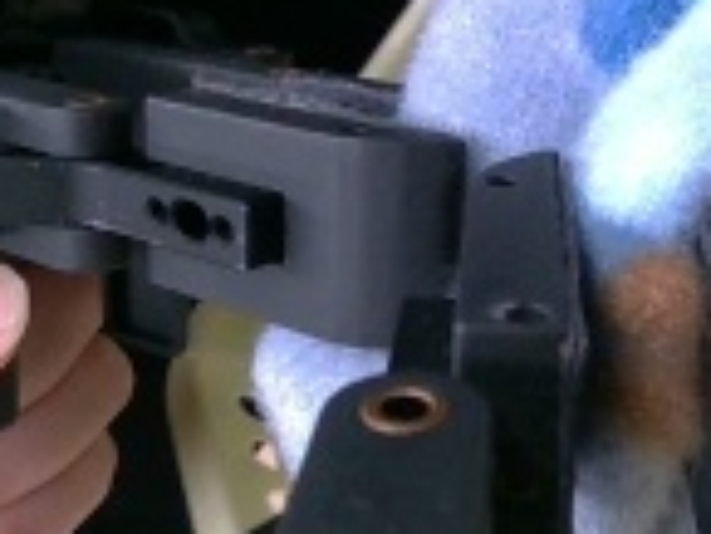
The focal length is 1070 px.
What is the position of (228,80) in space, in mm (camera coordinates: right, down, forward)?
(-18, -28, 161)

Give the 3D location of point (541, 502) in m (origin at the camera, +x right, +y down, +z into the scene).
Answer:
(0.013, 0.016, 0.072)

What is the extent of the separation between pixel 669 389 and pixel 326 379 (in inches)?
2.05

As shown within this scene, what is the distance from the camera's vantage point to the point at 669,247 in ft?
0.288

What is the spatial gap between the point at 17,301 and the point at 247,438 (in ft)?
0.347

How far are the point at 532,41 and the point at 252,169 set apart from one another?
0.112ft

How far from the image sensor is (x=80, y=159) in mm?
130

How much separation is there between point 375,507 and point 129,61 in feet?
0.413

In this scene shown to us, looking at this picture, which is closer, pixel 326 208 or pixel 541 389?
pixel 541 389

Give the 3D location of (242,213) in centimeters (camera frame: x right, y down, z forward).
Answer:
(-1.2, -0.6, 11.8)

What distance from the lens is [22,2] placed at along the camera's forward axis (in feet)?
0.596

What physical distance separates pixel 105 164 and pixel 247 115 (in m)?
0.020

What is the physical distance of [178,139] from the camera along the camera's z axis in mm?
126

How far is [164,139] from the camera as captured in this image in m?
0.127

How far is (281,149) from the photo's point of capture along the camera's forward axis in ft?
0.386

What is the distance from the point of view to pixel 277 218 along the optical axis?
0.393 ft

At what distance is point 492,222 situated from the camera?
8.7 centimetres

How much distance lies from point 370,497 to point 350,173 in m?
0.060

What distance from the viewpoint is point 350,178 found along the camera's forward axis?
4.46 inches
